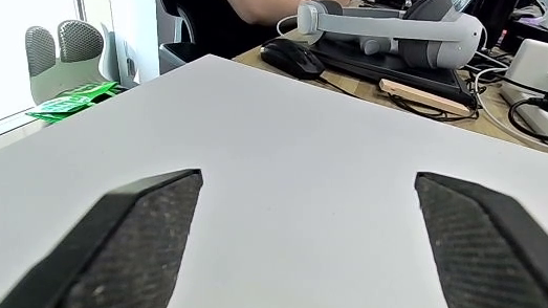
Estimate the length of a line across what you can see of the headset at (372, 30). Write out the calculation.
Physical size ≈ 28.9 cm
Edge pixels: (299, 30), (484, 30)
Size in pixels = 484 - 299 = 185 px
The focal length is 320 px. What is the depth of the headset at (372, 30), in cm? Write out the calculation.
Distance = focal length · physical size / size in pixels = 320 · 28.9 / 185 = 50.0 cm
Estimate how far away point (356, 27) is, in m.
0.500
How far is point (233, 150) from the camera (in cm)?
27.0
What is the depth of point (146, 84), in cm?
34.4
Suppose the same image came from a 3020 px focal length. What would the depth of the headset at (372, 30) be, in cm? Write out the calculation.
Distance = focal length · physical size / size in pixels = 3020 · 28.9 / 185 = 471.8 cm
